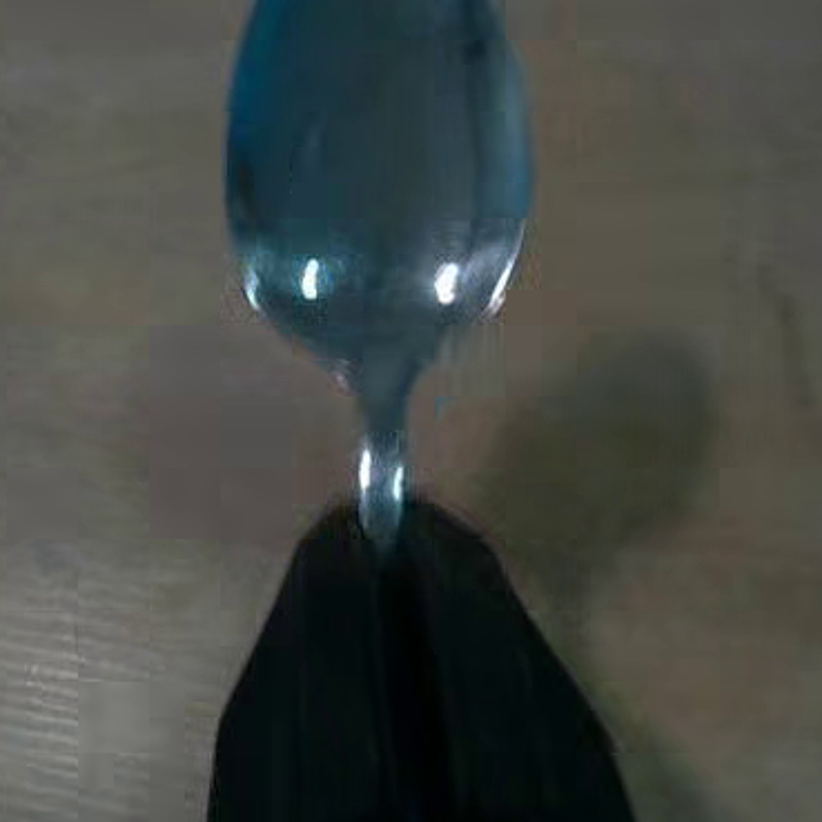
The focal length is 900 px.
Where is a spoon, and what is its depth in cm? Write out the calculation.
Location: (375, 141)
Opposite edges: (228, 218), (529, 218)
Size in pixels = 529 - 228 = 301 px
True size ≈ 3.7 cm
Depth = focal length * true size / size in pixels = 900 * 3.7 / 301 = 11.1 cm
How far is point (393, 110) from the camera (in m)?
0.108
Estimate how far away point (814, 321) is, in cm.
15.6
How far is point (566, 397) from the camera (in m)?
0.157
